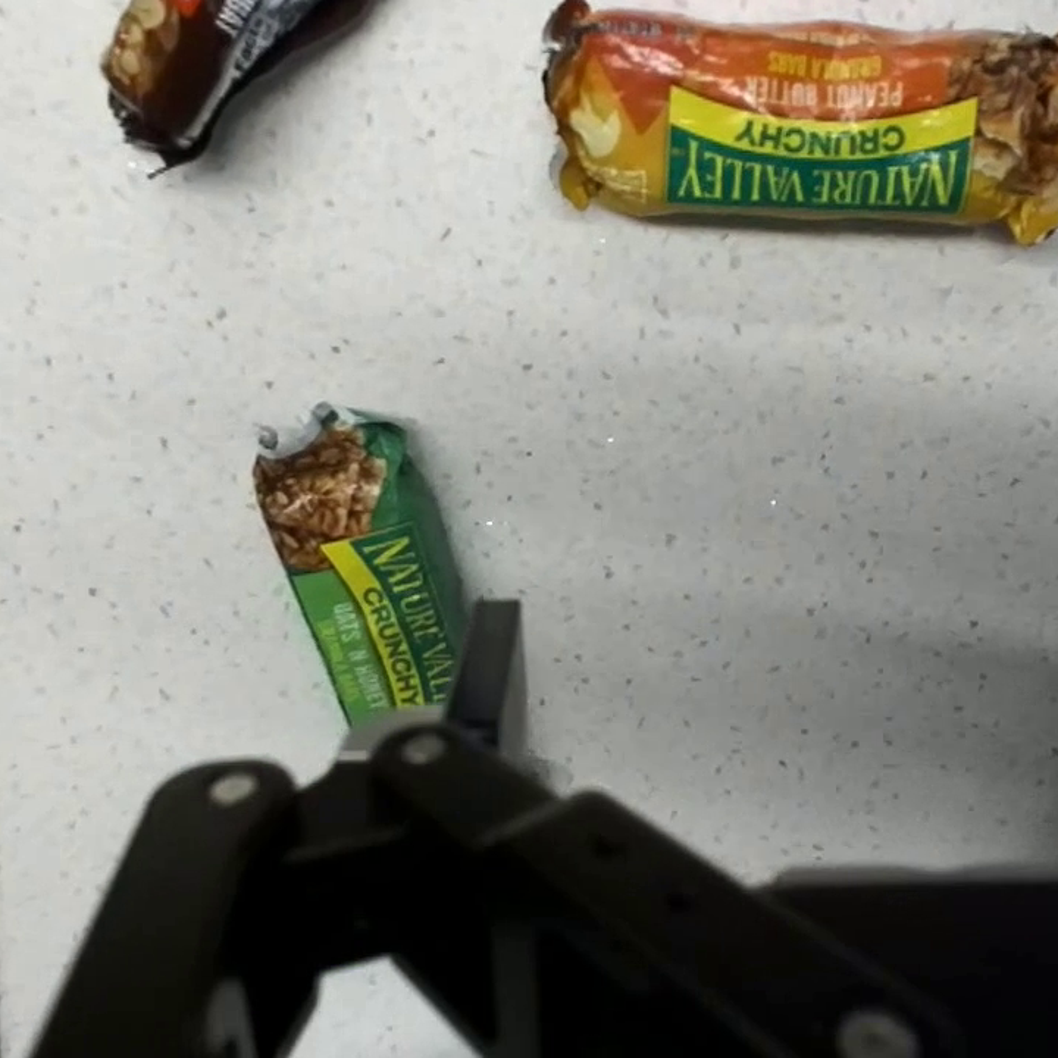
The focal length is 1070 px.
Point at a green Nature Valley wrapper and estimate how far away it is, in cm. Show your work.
Pixel: (343, 494)
Opposite edges: (294, 590), (442, 529)
Apparent size = sqrt((442 - 294)^2 + (590 - 529)^2) = 160 px
Actual size ≈ 4.2 cm
Distance from the camera = focal length * actual size / apparent size = 1070 * 4.2 / 160 = 28.1 cm
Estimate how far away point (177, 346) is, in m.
0.288
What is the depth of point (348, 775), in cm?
11.6
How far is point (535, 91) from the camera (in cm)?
26.0
